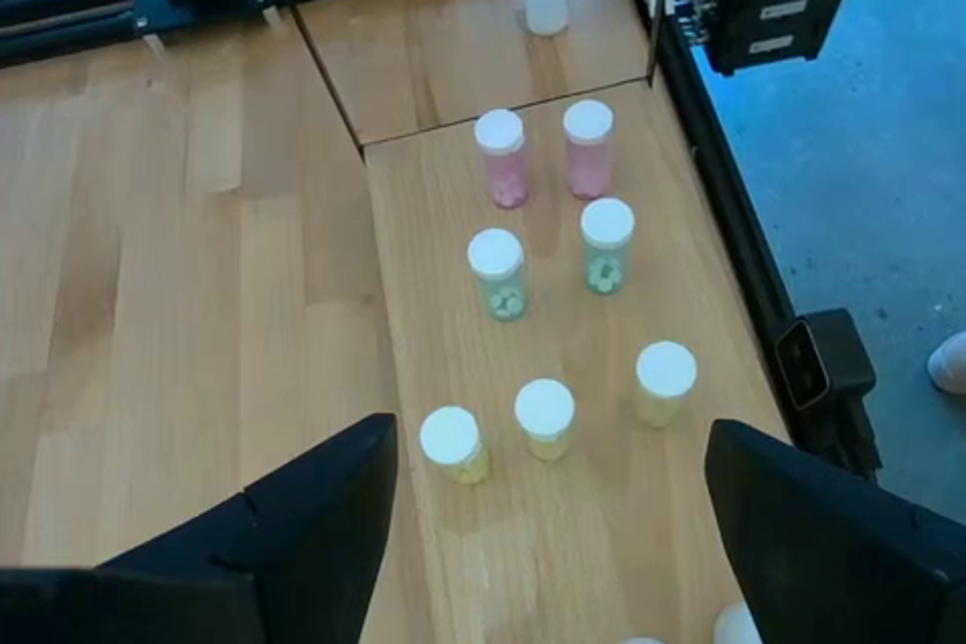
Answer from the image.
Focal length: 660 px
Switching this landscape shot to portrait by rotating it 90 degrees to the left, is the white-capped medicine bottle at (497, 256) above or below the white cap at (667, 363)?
Below.

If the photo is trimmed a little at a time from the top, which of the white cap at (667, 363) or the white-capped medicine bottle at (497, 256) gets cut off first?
The white-capped medicine bottle.

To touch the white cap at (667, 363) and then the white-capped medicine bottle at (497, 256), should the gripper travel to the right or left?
Left.

